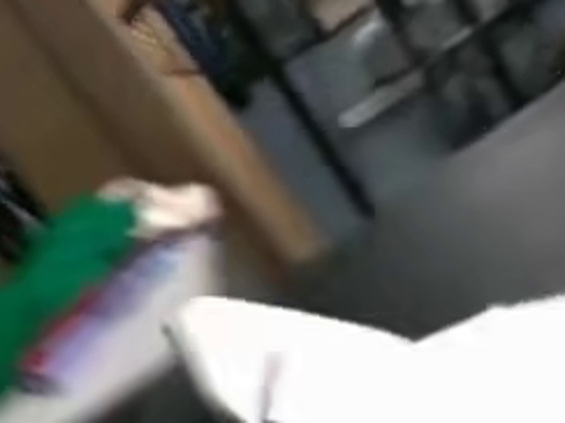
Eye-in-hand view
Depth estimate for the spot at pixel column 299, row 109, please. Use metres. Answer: 1.468
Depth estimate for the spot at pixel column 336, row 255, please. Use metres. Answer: 0.604
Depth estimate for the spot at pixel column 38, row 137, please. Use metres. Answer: 1.559
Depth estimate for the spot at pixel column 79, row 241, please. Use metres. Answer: 0.892
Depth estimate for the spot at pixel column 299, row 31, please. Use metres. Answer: 6.179
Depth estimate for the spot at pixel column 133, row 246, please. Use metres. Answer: 0.870
